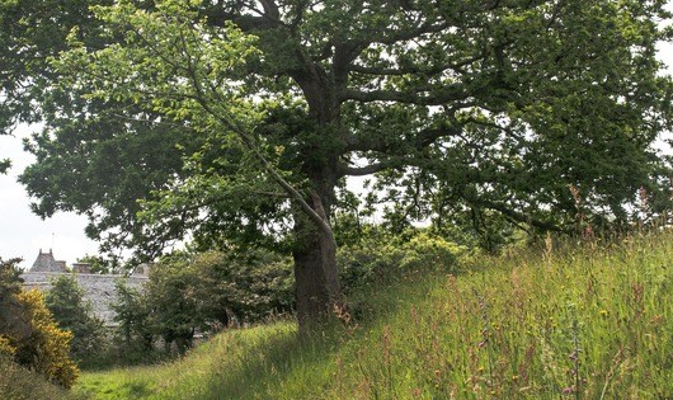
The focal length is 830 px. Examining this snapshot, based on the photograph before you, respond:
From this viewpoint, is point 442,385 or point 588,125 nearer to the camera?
point 442,385

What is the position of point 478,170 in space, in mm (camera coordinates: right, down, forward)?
(2929, -621, 17371)

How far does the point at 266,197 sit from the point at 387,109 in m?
4.28

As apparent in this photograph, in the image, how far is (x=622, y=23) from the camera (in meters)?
17.8

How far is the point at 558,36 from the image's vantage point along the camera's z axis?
54.1ft

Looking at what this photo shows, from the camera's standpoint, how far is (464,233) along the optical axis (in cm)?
2391

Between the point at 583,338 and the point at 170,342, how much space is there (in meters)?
32.1

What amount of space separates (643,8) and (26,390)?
15.9 meters

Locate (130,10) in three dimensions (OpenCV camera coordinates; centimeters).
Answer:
(-335, -307, 1314)

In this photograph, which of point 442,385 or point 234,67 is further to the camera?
point 234,67

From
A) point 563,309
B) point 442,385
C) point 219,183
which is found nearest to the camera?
point 442,385

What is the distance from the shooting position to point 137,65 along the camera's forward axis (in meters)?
13.6

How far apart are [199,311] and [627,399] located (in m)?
31.0

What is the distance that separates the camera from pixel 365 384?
26.3 ft

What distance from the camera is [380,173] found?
19697 mm

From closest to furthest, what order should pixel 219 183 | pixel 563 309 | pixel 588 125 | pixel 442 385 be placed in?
1. pixel 442 385
2. pixel 563 309
3. pixel 219 183
4. pixel 588 125

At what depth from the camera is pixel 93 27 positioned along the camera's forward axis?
1544cm

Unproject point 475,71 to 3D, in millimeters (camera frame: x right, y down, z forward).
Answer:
(2904, -2703, 17437)

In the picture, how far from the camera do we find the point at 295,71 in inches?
699

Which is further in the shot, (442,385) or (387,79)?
(387,79)

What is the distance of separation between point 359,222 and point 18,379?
28.8 ft

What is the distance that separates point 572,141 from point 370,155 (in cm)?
423

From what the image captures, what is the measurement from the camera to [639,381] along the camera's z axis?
20.3 feet
